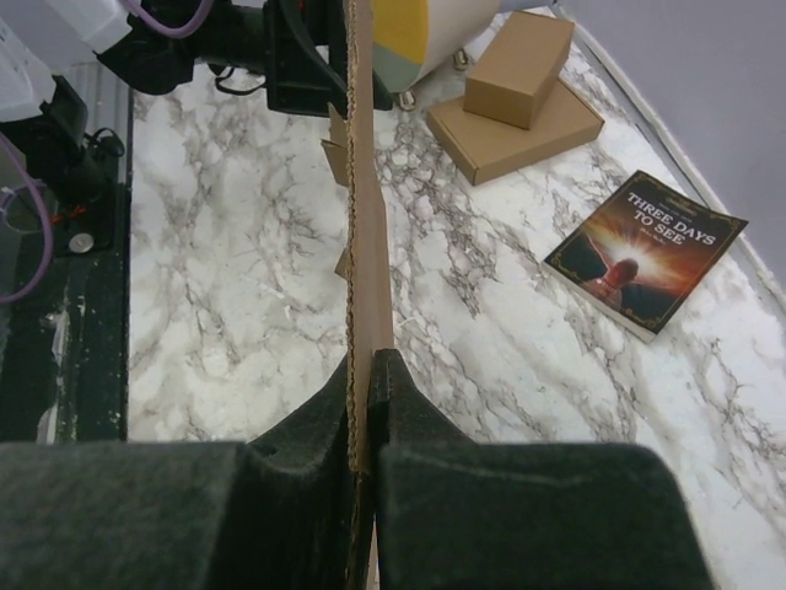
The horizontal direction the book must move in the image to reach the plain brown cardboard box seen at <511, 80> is left.
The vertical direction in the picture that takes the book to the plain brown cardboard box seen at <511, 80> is up.
